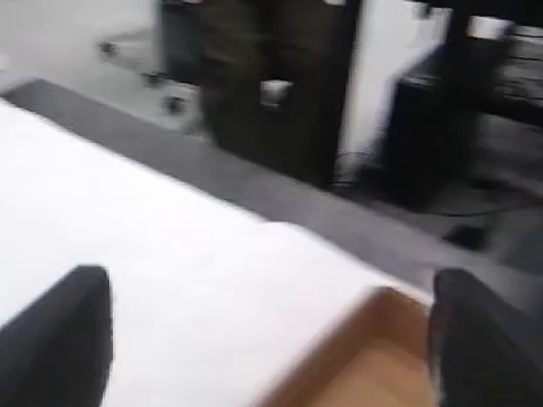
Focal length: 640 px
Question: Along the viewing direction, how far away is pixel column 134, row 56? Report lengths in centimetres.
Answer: Depth: 242.2 cm.

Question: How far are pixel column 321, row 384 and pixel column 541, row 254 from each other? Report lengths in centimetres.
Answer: ~67.3 cm

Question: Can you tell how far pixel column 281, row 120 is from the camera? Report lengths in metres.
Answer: 1.496 m or so.

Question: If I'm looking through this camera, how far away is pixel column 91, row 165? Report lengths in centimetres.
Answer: 62.9 cm from the camera.

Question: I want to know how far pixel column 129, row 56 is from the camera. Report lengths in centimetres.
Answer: It's 242.1 cm away.

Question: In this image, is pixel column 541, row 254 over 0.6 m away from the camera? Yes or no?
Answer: yes

